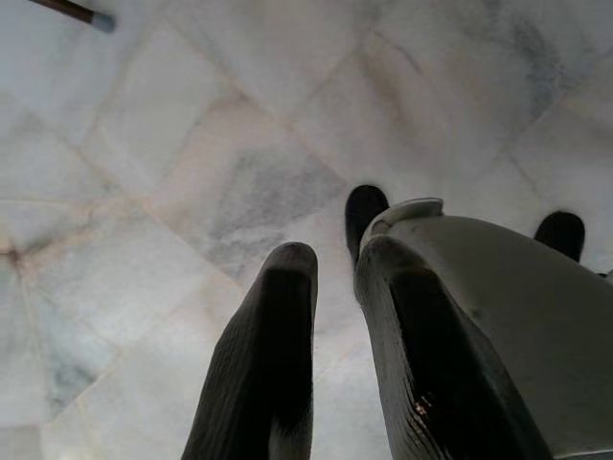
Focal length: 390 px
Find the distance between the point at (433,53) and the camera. About 23.6 in from the camera.
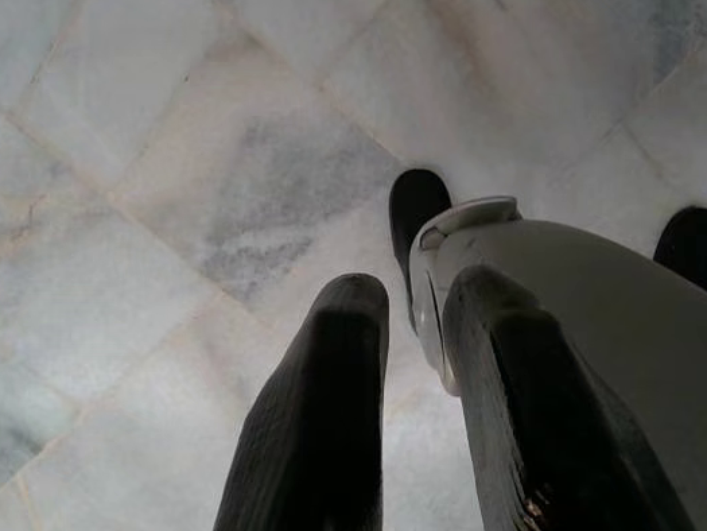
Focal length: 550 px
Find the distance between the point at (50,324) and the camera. About 26.8 in from the camera.
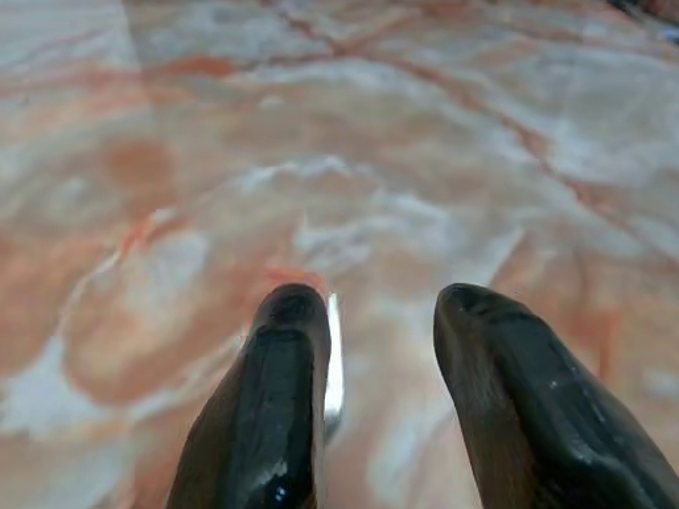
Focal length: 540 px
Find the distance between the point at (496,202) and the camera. About 10.3 in from the camera.
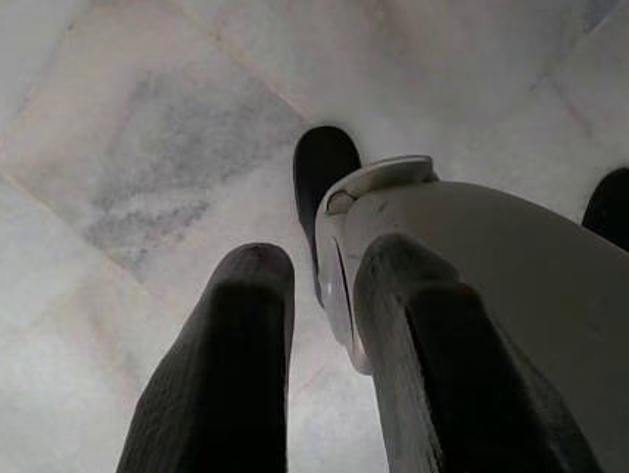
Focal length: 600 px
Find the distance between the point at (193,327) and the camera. About 2.9 in from the camera.
